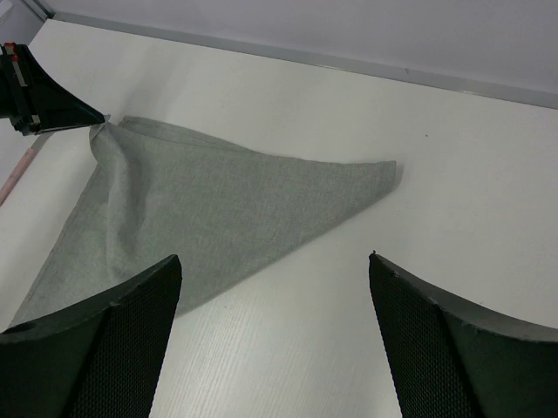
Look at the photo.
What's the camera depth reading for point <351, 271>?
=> 41.9 centimeters.
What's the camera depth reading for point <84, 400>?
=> 7.4 centimeters.
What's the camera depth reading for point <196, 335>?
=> 43.3 centimeters.
